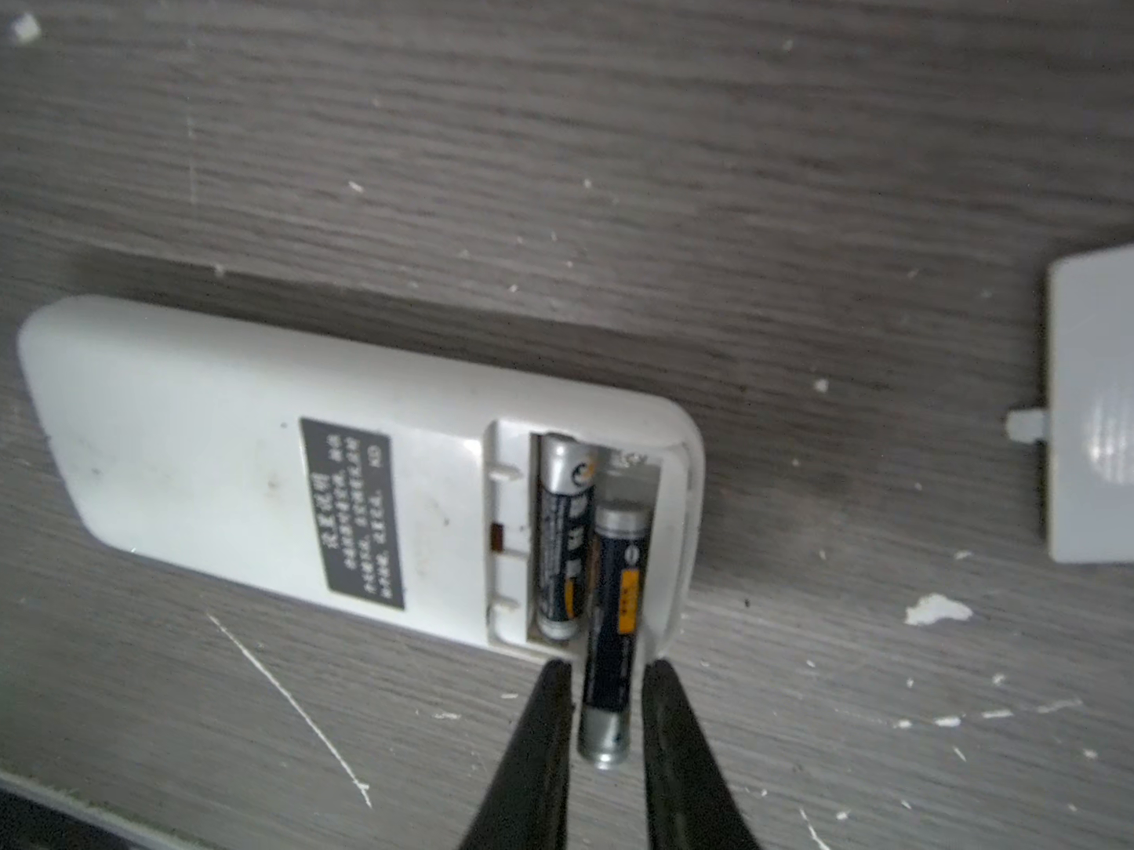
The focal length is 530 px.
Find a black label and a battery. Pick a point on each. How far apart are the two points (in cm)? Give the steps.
Black label: pixel (348, 455), depth: about 9.1 cm
Battery: pixel (620, 528), depth: about 8.7 cm
Gap across the image: about 4.8 cm
Depth gap = 9.1 - 8.7 = 0.4 cm
Straight-line distance = sqrt(gap across the image^2 + depth gap^2) = sqrt(4.8^2 + 0.4^2) = 4.8 cm
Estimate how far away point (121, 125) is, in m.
0.096
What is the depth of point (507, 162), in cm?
8.5
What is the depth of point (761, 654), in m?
0.112
